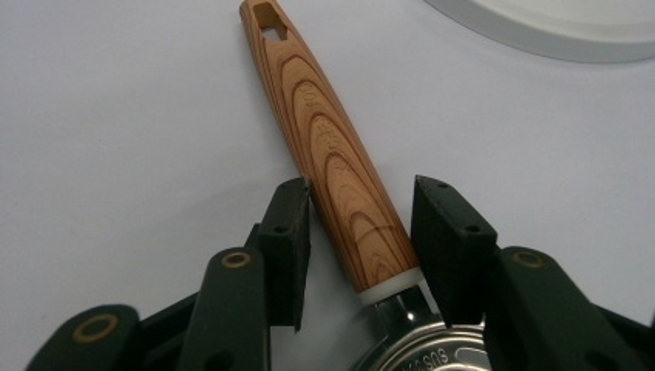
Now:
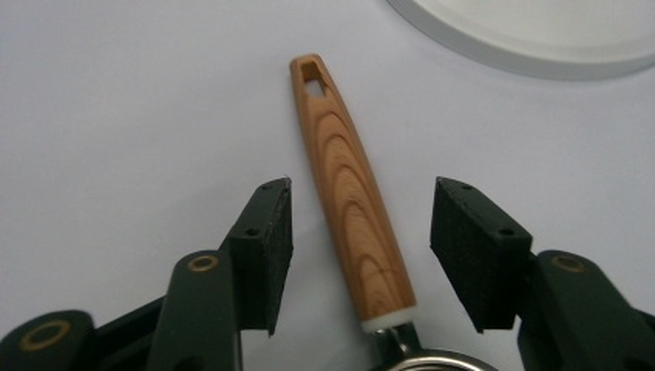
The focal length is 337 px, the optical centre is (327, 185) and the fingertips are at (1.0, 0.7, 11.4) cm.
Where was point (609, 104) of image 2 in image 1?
[617, 91]
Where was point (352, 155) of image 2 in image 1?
[327, 101]
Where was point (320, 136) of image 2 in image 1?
[286, 84]
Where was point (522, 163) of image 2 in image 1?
[521, 149]
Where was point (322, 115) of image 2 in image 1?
[285, 59]
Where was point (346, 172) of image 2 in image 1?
[322, 121]
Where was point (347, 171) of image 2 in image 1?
[323, 119]
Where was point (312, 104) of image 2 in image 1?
[272, 48]
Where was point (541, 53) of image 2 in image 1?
[550, 27]
